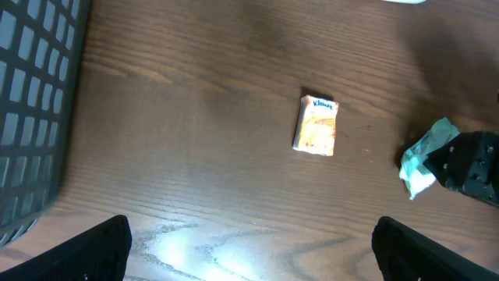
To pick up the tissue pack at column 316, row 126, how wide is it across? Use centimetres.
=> 5.0
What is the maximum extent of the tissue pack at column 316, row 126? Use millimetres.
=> 75
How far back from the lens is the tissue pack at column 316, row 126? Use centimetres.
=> 33.3
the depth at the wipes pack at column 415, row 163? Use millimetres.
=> 356
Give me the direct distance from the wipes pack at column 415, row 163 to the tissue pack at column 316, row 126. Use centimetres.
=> 15.7
